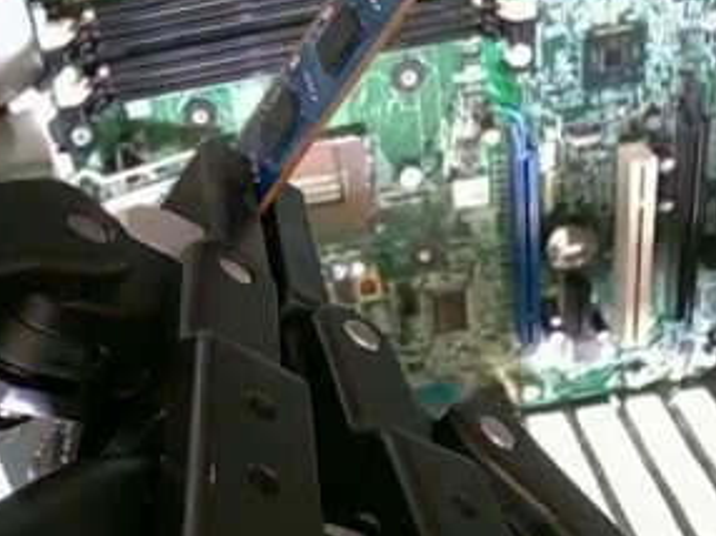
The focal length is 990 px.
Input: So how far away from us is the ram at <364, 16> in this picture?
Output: 14.4 cm
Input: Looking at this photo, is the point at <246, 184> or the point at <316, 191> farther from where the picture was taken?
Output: the point at <316, 191>
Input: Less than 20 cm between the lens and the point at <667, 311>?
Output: no
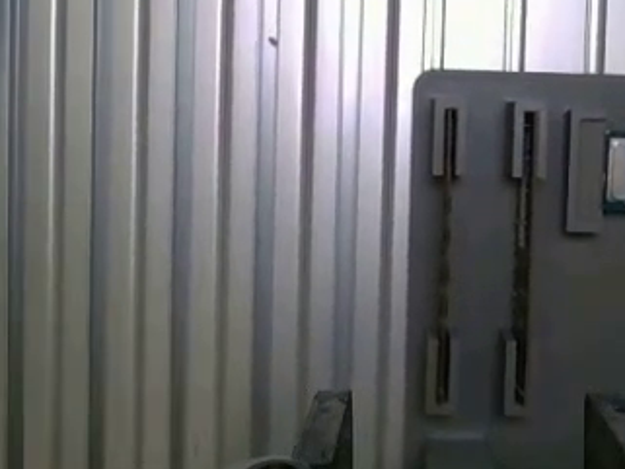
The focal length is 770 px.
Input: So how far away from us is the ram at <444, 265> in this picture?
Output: 36.4 cm
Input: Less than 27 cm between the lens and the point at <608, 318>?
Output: no
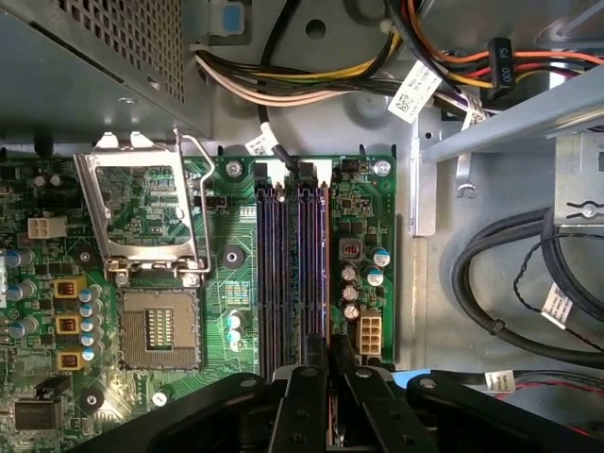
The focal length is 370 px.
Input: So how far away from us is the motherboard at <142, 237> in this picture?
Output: 18.6 cm
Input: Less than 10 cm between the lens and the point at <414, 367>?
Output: no
